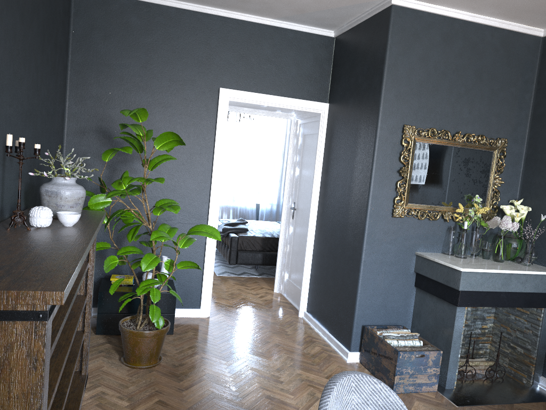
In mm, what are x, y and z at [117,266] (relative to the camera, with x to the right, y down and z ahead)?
(-1486, 516, 4519)

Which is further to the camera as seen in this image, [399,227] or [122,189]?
[399,227]

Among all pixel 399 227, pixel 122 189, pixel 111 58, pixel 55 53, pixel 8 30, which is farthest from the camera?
pixel 111 58

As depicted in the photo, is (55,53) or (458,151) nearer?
(55,53)

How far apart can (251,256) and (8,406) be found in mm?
5333

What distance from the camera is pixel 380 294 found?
404cm

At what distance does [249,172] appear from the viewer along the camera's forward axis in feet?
30.9

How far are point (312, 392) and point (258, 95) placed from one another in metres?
2.78

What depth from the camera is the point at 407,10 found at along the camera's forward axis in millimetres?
3797

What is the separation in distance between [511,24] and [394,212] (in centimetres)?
191

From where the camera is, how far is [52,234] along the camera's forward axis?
217 centimetres

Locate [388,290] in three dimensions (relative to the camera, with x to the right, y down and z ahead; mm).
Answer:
(992, 670, 4061)

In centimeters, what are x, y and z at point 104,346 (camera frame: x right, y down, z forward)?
(-136, 108, 383)

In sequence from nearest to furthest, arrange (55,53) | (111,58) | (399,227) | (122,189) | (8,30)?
1. (8,30)
2. (122,189)
3. (55,53)
4. (399,227)
5. (111,58)

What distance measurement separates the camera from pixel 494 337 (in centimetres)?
434

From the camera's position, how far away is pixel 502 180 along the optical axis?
425 cm

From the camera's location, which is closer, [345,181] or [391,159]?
[391,159]

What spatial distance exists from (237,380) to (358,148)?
2.17 meters

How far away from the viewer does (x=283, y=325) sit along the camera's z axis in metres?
4.76

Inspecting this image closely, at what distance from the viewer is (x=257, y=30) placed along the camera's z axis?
15.1ft

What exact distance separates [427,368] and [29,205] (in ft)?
9.94

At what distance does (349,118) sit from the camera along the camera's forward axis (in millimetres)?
4374

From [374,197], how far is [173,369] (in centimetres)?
209
